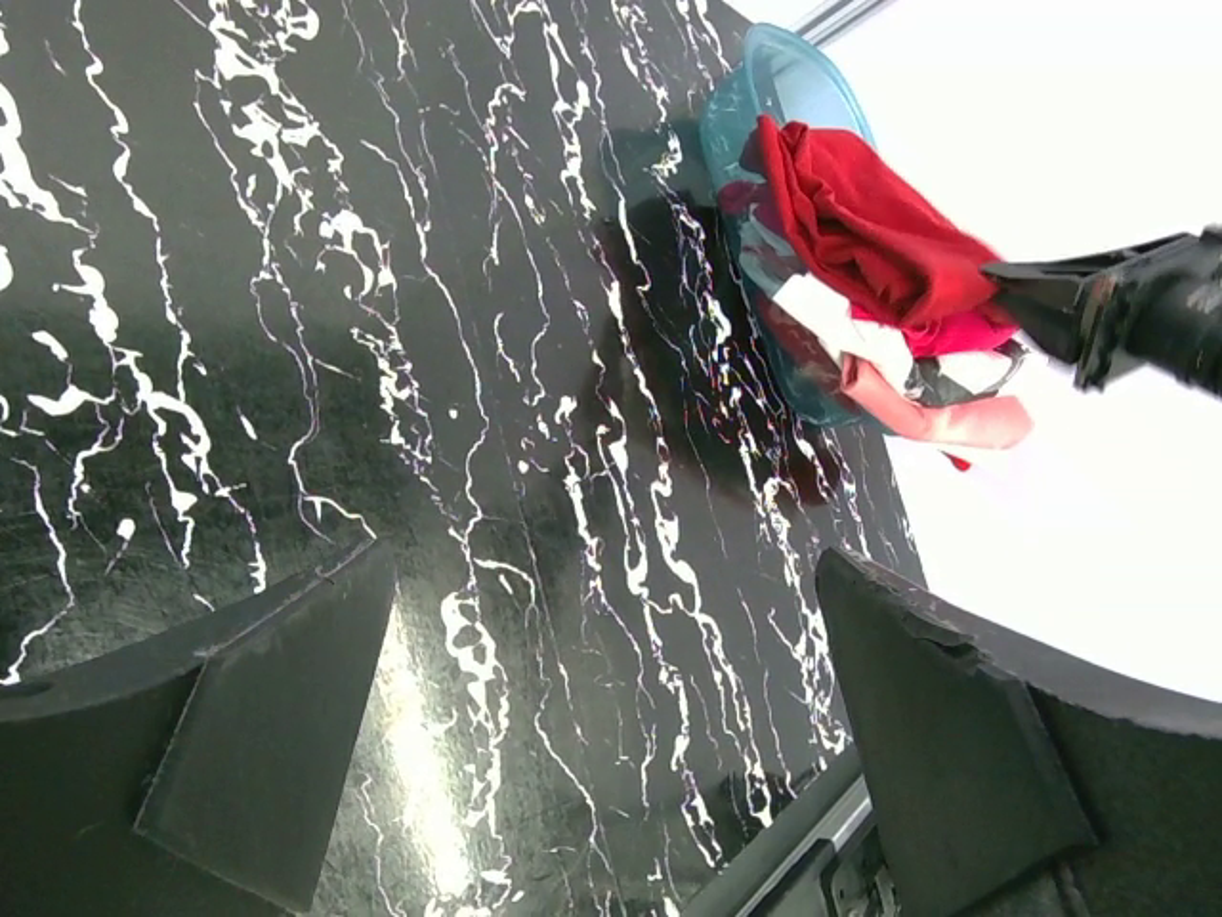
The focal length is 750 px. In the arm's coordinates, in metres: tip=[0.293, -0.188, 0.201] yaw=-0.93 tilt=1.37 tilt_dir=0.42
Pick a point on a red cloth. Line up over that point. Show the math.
Red cloth: pixel (863, 230)
Going straight down, the gripper lands at: (233, 658)
Gap right in the image ≈ 0.305 m
Gap up in the image ≈ 0.310 m
Image right, in the arm's axes = (cos(yaw), sin(yaw)) = (cos(-0.93), sin(-0.93)) = (0.598, -0.802)
Image up, in the arm's axes = (-sin(yaw), cos(yaw)) = (0.802, 0.598)
Move = gap right × image right + gap up × image up = 0.305 × (0.598, -0.802) + 0.310 × (0.802, 0.598) = (0.431, -0.059) m
New position = tip + move = (0.293, -0.188) + (0.431, -0.059) = (0.724, -0.247) m
Length of the move = √(0.431² + (-0.059)²) = 0.435 m
Lined up to begin with (within 0.02 m)? 0.435 ≥ 0.02, so no
